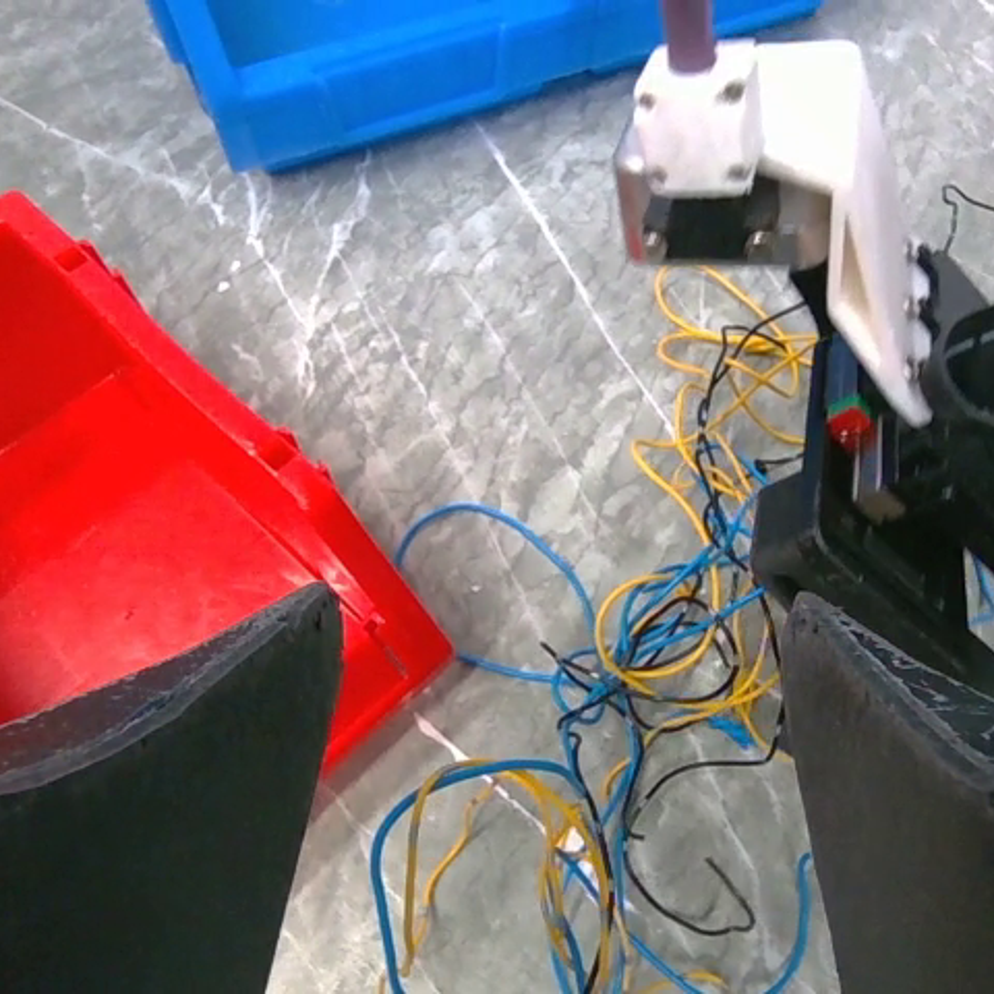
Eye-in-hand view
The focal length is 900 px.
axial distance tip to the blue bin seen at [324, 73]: 23.8 centimetres.
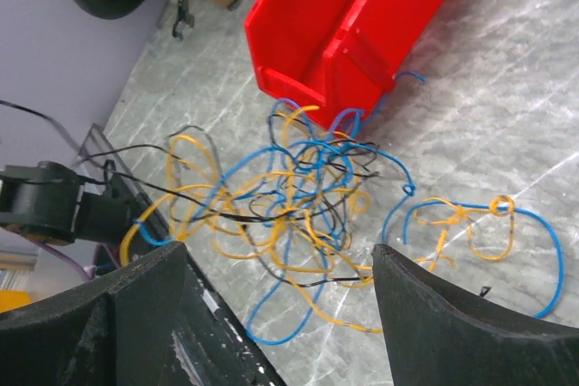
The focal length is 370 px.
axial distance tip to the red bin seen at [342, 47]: 15.5 centimetres.
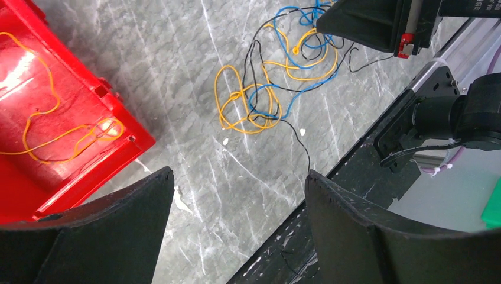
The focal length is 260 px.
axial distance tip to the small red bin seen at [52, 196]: 1.5 centimetres.
